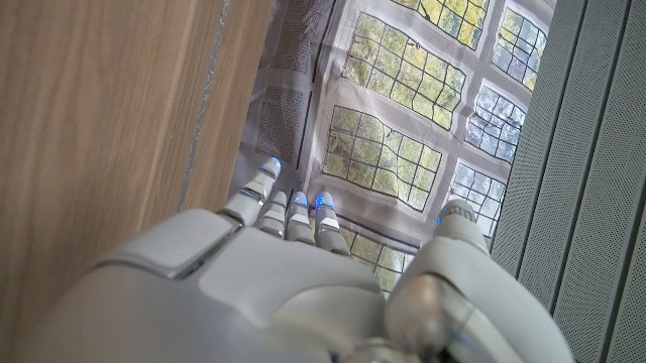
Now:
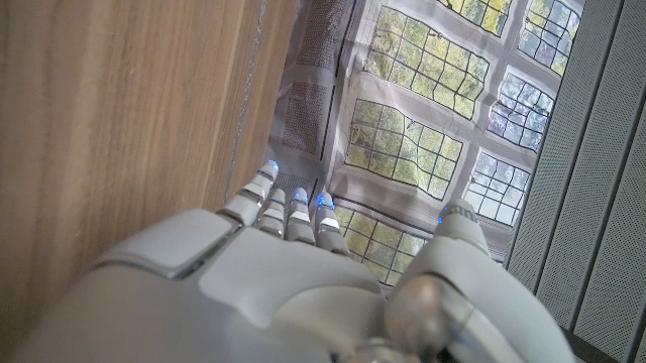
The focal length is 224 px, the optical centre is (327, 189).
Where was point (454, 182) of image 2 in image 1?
[434, 192]
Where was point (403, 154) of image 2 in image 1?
[382, 164]
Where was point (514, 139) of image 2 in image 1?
[490, 151]
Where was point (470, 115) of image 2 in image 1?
[449, 126]
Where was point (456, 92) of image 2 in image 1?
[435, 102]
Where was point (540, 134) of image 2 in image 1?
[514, 146]
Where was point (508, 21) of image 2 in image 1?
[482, 36]
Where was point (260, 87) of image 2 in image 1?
[227, 87]
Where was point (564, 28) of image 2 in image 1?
[533, 46]
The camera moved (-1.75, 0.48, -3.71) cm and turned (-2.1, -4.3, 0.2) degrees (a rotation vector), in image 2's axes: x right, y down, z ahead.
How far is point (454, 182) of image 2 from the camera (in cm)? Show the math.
Same point in image 1: (434, 192)
Lens distortion: small
Without the rotation = (434, 192) rotated by (2.1, 4.3, -0.2) degrees = (455, 183)
Shift in x = 455 - 454 = 1 px, too small to triangulate
Depth by eye ≈ 65.5 cm
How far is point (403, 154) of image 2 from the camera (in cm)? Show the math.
Same point in image 1: (382, 164)
Lens distortion: small
Without the rotation = (382, 164) rotated by (2.1, 4.3, -0.2) degrees = (400, 155)
Shift in x = 400 - 403 = -3 px, too small to triangulate
Depth by eye ≈ 57.9 cm
